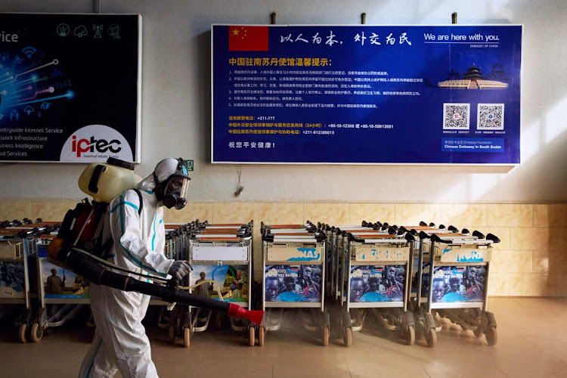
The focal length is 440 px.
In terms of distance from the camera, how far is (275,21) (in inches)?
201

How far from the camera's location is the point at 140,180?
2.73m

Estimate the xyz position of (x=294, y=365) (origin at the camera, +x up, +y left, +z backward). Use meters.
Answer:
(-1.33, -0.08, -3.29)

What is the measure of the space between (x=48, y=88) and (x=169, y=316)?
3.02 metres

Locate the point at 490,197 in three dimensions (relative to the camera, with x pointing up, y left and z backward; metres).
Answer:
(-0.10, -2.45, -5.19)

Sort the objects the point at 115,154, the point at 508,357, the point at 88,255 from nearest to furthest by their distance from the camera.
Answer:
1. the point at 88,255
2. the point at 508,357
3. the point at 115,154

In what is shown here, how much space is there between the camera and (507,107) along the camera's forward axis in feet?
16.6

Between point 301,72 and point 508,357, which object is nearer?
point 508,357

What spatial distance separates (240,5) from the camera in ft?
16.8

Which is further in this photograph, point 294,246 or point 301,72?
point 301,72

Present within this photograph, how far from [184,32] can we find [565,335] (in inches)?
198

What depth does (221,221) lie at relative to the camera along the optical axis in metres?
5.20

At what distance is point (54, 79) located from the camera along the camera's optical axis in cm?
503

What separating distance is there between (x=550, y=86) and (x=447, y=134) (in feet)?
4.51

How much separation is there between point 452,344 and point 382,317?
2.14ft

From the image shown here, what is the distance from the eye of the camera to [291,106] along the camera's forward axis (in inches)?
199

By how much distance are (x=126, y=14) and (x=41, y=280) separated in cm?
306

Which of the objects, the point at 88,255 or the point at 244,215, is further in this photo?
the point at 244,215

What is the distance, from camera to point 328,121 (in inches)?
199

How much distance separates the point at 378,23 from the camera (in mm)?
5102

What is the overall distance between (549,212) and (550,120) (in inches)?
42.5

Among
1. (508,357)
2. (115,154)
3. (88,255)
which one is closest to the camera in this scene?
(88,255)

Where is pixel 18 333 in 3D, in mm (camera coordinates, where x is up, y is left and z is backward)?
(-1242, 2273, -3756)
